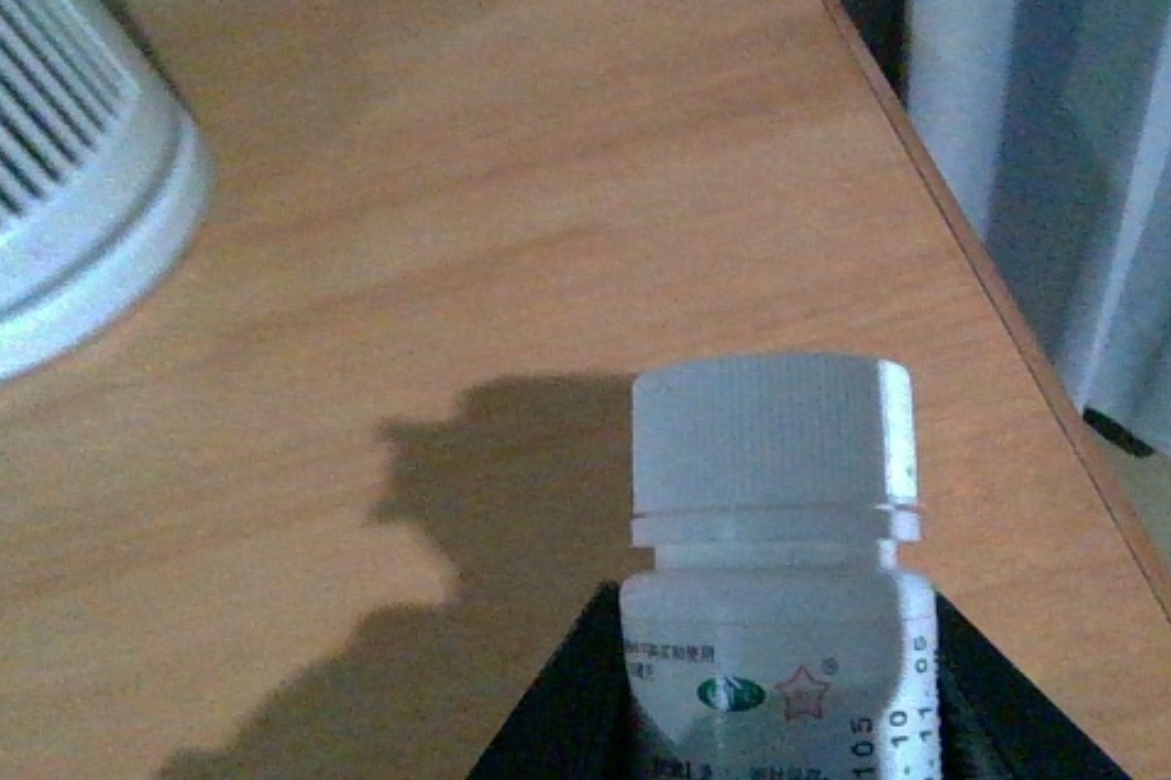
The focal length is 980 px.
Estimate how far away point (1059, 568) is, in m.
0.199
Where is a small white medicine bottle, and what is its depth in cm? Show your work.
Position in the image: (776, 627)
Opposite edges: (629, 667), (935, 667)
Size in the image = 935 - 629 = 306 px
True size ≈ 2.6 cm
Depth = focal length · true size / size in the image = 980 · 2.6 / 306 = 8.3 cm
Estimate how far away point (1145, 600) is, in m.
0.193
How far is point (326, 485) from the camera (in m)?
0.233
